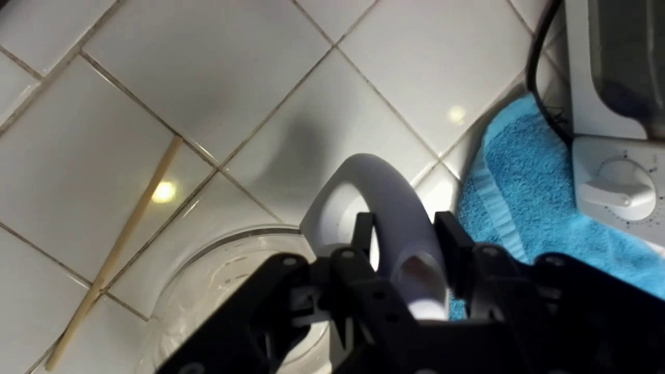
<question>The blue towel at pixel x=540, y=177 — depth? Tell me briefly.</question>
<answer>Along the camera's viewing axis, the blue towel at pixel x=540, y=177 is 29.6 cm out.</answer>
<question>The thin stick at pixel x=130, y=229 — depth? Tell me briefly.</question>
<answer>Along the camera's viewing axis, the thin stick at pixel x=130, y=229 is 24.9 cm out.</answer>
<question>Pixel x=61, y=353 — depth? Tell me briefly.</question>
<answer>Along the camera's viewing axis, pixel x=61, y=353 is 25.6 cm out.</answer>
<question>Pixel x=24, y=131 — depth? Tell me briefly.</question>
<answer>Along the camera's viewing axis, pixel x=24, y=131 is 22.5 cm out.</answer>
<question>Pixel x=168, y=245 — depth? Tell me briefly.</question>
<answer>Along the camera's viewing axis, pixel x=168, y=245 is 25.7 cm out.</answer>
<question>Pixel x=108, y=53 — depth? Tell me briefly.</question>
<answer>Along the camera's viewing axis, pixel x=108, y=53 is 22.6 cm out.</answer>
